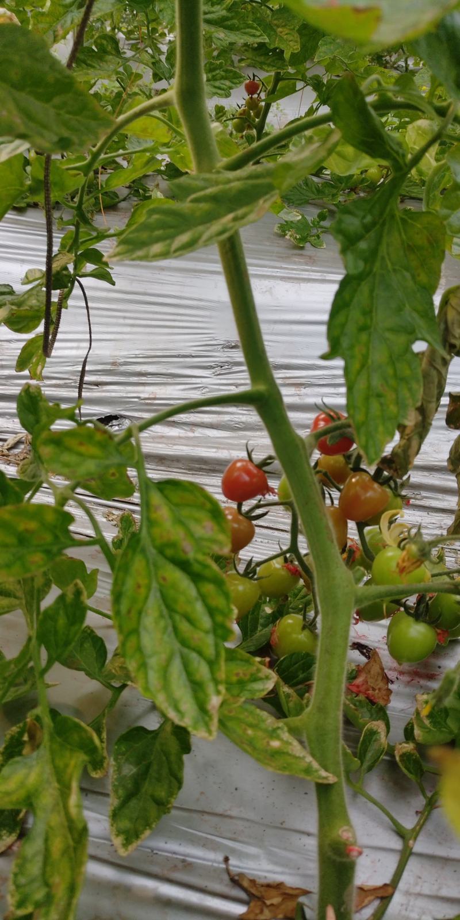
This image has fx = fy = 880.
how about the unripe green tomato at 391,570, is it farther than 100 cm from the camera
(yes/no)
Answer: No
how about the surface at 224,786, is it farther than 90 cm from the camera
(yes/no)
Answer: No
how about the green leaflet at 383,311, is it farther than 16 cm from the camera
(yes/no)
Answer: Yes
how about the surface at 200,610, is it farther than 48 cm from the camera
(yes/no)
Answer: No
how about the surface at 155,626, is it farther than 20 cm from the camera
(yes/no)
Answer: Yes
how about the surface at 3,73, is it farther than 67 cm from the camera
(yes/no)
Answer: No
